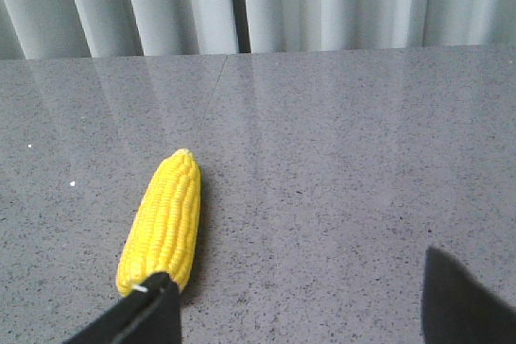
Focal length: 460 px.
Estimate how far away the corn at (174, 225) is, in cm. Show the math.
Real span ≈ 4.9 cm
Opposite edges: (135, 218), (197, 230)
Span in the image = √((197 - 135)² + (230 - 218)²) = 63 px
Depth = focal length × real span / span in the image = 460 × 4.9 / 63 = 35.8 cm
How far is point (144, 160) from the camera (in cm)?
50.6
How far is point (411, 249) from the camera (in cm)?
38.1
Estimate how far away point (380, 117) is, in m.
0.558
